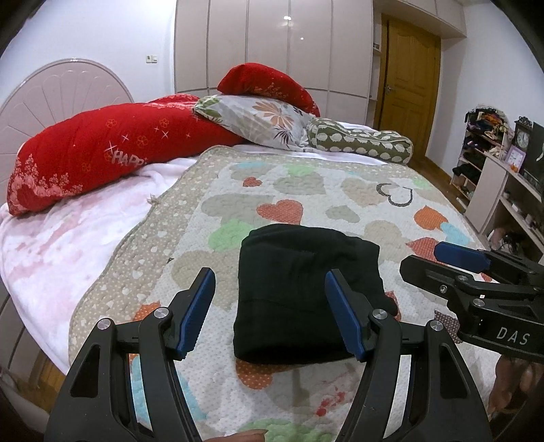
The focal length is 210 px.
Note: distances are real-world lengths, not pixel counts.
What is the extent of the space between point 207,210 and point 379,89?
2.943m

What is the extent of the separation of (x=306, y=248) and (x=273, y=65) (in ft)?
7.054

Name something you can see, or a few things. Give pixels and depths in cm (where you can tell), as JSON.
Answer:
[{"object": "green bolster", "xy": [367, 143], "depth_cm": 67.6}, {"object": "pink blanket", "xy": [68, 245]}, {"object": "floral pillow", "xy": [258, 119], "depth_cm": 65.5}, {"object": "black pants", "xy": [299, 292], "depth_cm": 21.1}, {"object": "wooden door", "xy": [408, 78], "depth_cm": 188.2}, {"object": "heart-patterned quilt", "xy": [306, 190], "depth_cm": 47.7}]

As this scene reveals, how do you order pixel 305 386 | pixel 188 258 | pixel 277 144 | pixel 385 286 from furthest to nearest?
pixel 277 144 → pixel 188 258 → pixel 385 286 → pixel 305 386

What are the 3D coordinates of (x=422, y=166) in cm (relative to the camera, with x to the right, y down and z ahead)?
(222.4, -82.1, 237.5)

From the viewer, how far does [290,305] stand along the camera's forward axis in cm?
19.2

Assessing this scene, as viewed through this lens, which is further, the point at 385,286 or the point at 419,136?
the point at 419,136

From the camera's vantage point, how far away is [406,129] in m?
2.343

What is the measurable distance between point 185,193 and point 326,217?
30.7 cm

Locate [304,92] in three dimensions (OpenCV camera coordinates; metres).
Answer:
(0.172, -0.631, 0.872)

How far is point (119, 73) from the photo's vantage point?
1.013 m

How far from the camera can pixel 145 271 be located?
0.895ft

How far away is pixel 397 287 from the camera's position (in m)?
0.259

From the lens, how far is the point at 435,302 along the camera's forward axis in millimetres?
227

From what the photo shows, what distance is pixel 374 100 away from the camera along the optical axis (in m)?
2.225

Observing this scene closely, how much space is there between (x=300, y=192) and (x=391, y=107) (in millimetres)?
2826

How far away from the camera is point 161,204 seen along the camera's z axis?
1.302 ft

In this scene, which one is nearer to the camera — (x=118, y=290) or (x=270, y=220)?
(x=118, y=290)
